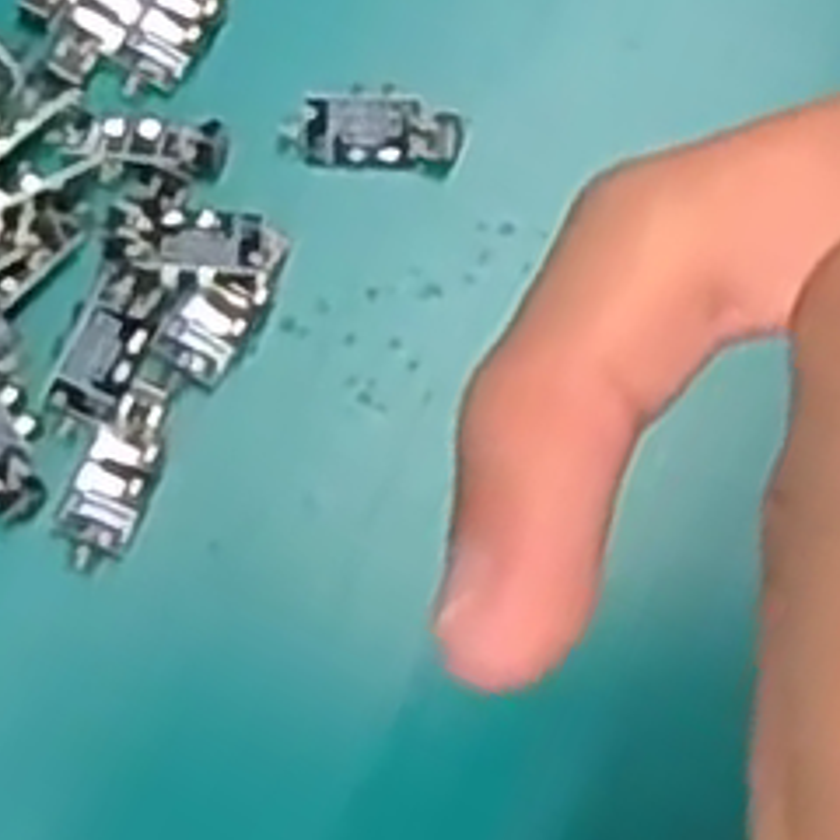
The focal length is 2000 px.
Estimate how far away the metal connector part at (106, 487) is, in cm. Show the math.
Edges: (155, 387), (76, 570)
Real size ≈ 2.8 cm
Size in the image = √((155 − 76)² + (570 − 387)²) = 199 px
Depth = focal length × real size / size in the image = 2000 × 2.8 / 199 = 28.1 cm
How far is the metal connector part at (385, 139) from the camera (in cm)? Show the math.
Edges: (285, 128), (465, 142)
Real size ≈ 2.8 cm
Size in the image = √((465 − 285)² + (142 − 128)²) = 181 px
Depth = focal length × real size / size in the image = 2000 × 2.8 / 181 = 30.9 cm
